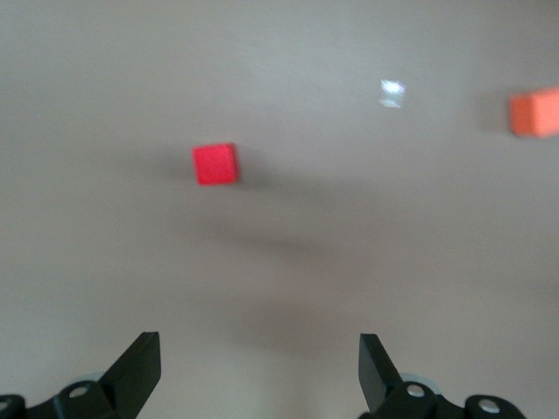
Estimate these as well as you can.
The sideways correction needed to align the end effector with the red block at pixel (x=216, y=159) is 7.5 cm left.
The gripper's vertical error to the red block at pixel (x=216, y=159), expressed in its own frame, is 10.7 cm up.
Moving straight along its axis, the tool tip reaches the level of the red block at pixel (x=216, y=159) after 28.0 cm.
